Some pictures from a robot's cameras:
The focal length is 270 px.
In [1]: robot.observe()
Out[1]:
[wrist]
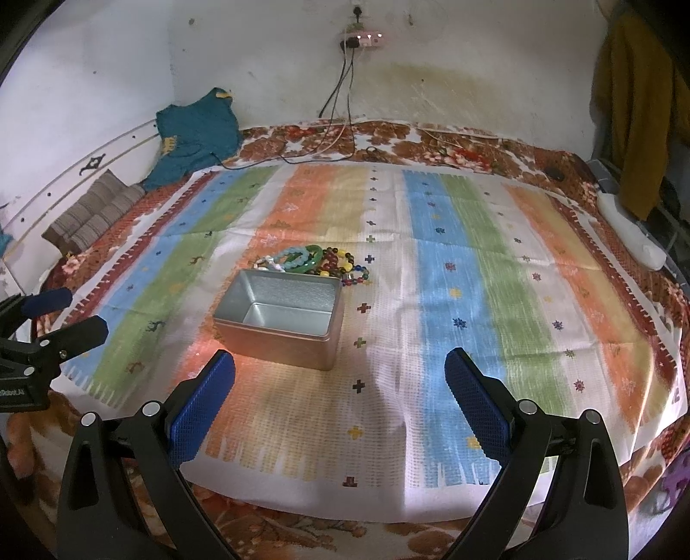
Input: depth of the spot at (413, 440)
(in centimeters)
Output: 22.9
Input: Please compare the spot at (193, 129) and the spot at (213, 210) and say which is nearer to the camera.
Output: spot at (213, 210)
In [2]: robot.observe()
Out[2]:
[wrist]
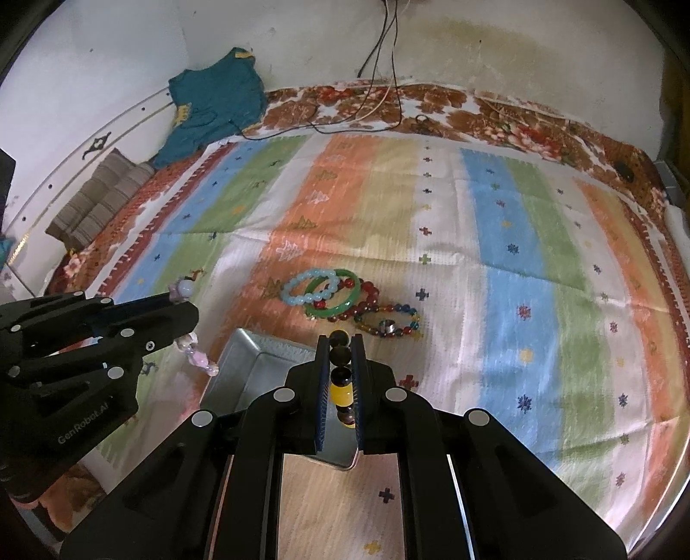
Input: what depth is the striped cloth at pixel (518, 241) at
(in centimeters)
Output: 35.2
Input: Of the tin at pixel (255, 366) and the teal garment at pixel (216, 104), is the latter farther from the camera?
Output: Yep.
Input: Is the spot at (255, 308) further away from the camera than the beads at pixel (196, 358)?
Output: Yep.
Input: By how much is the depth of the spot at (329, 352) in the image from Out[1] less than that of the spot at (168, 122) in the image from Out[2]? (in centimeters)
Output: 49.8
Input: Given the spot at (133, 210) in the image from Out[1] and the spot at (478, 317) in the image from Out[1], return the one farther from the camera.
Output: spot at (133, 210) in the image from Out[1]
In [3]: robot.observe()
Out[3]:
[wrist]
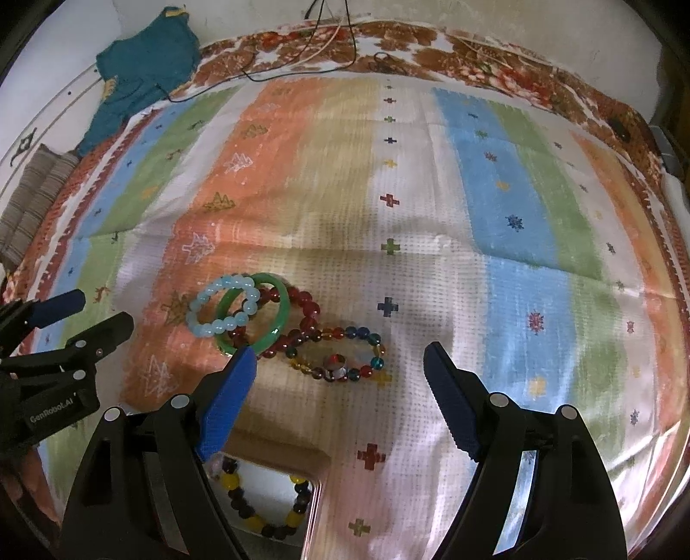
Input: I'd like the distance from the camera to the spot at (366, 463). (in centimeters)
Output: 15.2
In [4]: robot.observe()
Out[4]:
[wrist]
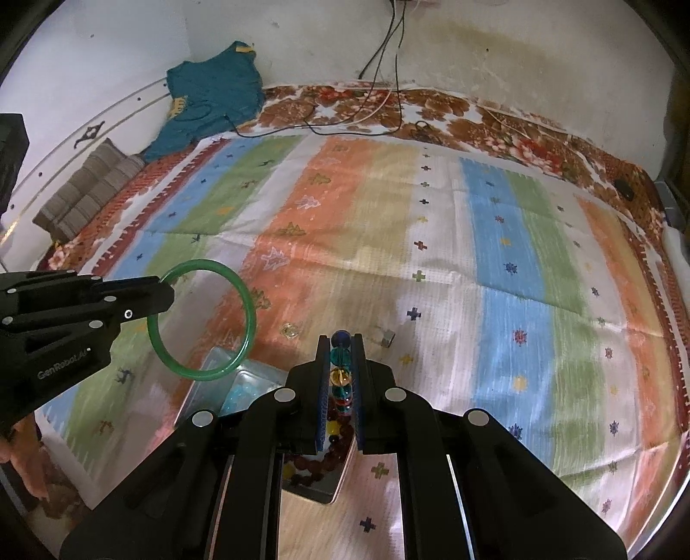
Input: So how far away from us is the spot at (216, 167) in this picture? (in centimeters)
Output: 53.3
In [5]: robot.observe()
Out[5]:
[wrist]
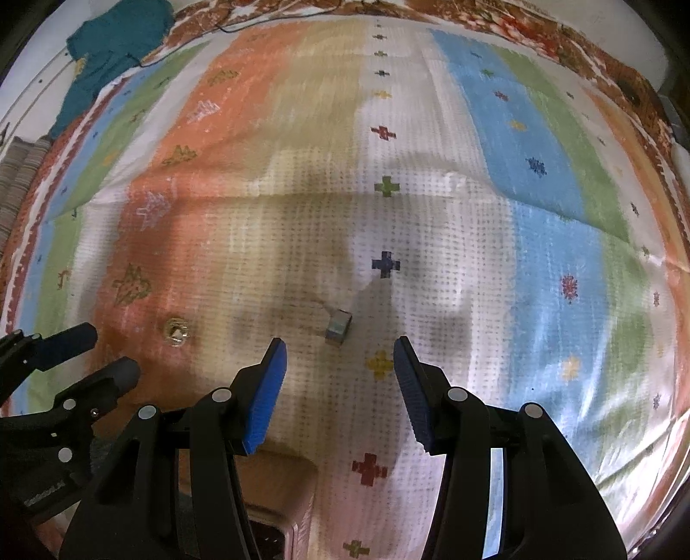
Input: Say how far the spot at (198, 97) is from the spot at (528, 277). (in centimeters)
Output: 37.3
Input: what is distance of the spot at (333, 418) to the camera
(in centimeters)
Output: 13.0
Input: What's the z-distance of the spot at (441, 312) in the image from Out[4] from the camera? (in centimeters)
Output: 29.2
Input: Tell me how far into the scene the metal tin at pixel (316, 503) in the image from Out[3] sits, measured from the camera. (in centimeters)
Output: 10.0
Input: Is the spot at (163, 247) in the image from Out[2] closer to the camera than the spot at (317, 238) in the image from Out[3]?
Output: Nope.
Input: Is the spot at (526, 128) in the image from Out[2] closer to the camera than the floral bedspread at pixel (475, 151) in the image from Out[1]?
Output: Yep.
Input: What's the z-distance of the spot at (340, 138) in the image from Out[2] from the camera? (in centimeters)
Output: 59.1
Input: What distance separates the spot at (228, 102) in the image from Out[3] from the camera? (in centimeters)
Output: 37.8
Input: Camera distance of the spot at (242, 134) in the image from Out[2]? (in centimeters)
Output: 71.0
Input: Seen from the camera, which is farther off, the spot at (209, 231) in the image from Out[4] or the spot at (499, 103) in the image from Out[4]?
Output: spot at (499, 103) in the image from Out[4]
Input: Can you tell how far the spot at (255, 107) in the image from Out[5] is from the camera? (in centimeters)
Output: 20.6
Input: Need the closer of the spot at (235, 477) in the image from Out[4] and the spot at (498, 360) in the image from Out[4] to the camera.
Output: spot at (235, 477) in the image from Out[4]
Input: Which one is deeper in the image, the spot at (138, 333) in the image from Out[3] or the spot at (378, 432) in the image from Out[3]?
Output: spot at (138, 333) in the image from Out[3]
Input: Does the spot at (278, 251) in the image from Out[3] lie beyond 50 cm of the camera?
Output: Nope.
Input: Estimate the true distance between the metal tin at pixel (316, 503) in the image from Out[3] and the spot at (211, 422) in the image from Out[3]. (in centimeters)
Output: 8.3
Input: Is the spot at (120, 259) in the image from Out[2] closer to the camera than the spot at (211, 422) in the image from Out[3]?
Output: Nope.
